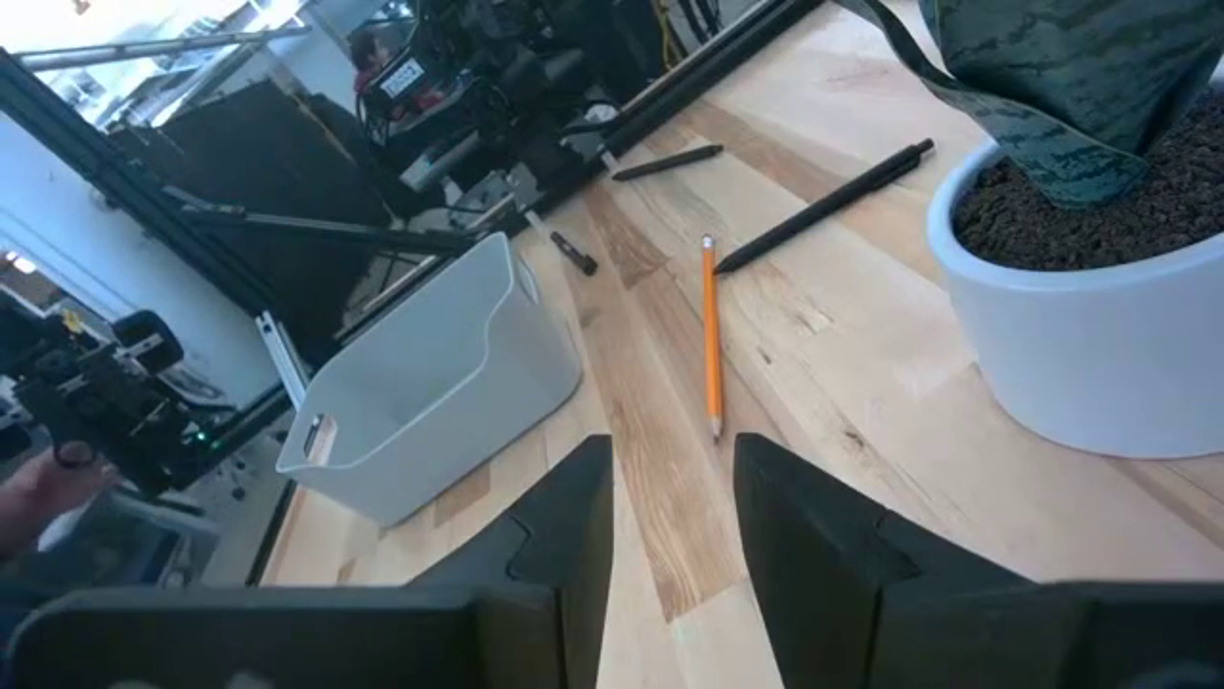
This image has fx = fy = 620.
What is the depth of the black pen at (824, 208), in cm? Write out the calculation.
True span: about 14.5 cm
Opposite edges: (716, 273), (931, 145)
Apparent span = sqrt((931 - 716)^2 + (273 - 145)^2) = 250 px
Distance from the camera = focal length * true span / apparent span = 620 * 14.5 / 250 = 36.0 cm
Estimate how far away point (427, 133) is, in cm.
76.3
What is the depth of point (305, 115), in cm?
381.7
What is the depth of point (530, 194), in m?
0.725
